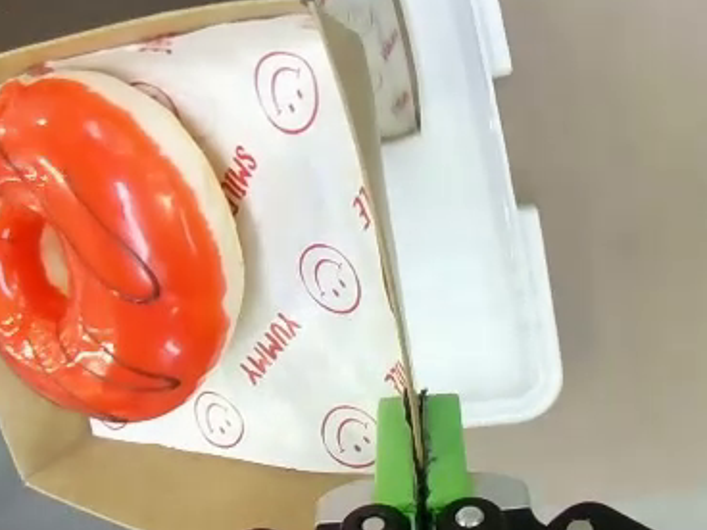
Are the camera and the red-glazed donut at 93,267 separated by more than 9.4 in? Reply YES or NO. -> NO
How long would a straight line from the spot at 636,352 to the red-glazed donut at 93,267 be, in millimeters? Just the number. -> 504
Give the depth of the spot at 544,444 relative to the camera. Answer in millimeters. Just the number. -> 601
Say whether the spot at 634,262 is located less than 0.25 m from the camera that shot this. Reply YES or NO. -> NO
